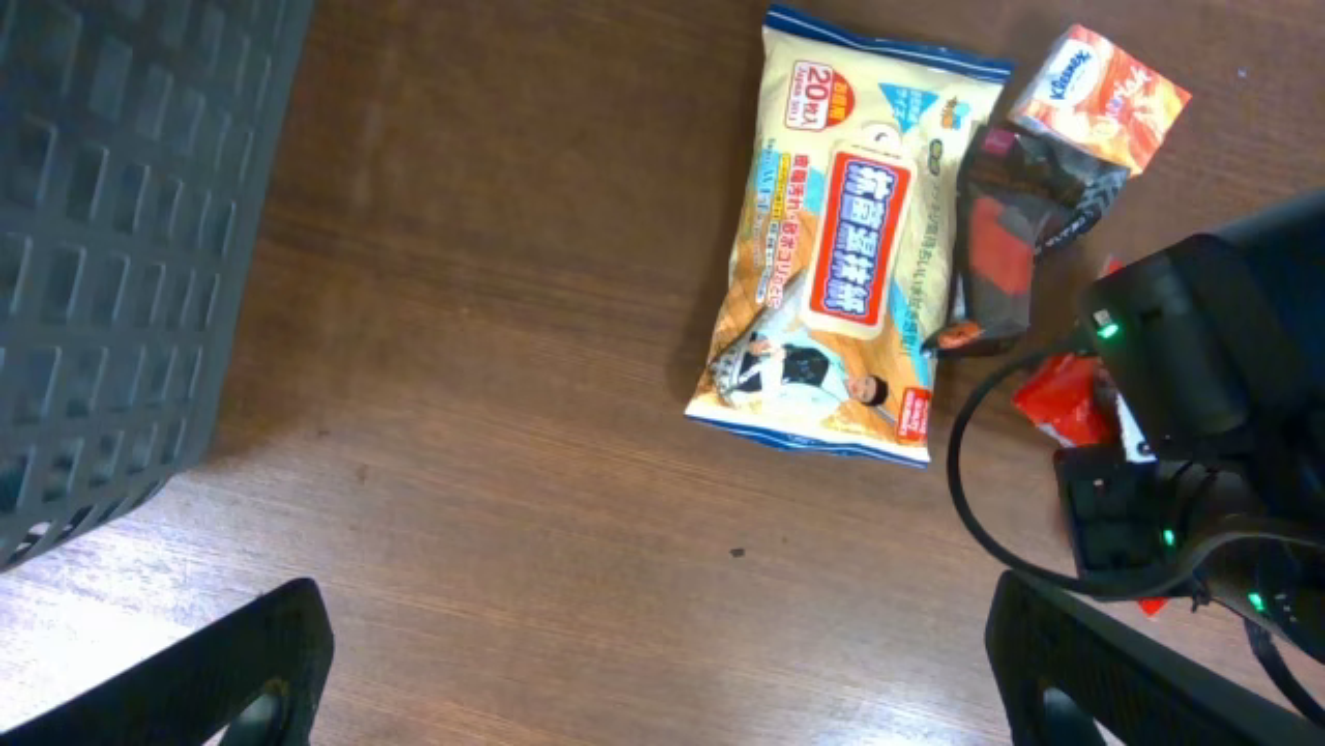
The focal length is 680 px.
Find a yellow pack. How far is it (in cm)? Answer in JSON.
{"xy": [816, 382], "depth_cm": 34.9}
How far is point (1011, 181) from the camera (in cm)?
36.3
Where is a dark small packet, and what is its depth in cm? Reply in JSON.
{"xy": [1038, 189], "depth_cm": 35.9}
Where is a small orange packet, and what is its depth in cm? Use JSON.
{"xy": [1098, 102], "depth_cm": 35.8}
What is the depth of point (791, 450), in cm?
38.3
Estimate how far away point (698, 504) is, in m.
0.383
